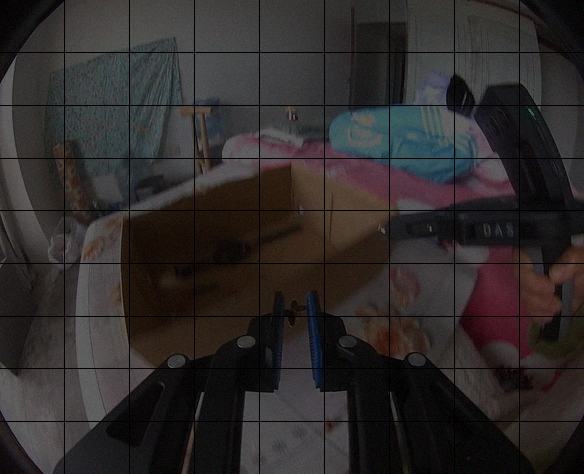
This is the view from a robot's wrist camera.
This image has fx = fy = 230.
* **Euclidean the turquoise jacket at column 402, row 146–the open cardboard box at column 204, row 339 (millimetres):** 720
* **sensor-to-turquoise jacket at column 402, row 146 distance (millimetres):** 598
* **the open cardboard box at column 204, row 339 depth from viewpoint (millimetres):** 150
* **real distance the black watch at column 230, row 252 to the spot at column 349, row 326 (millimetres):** 205
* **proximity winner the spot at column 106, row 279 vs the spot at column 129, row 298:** spot at column 129, row 298
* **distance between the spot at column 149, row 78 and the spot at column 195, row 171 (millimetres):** 1043
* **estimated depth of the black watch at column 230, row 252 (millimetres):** 339
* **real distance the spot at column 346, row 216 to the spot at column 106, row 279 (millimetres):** 432
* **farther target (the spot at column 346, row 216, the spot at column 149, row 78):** spot at column 149, row 78
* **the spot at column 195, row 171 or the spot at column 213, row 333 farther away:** spot at column 195, row 171
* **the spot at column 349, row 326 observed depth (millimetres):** 251
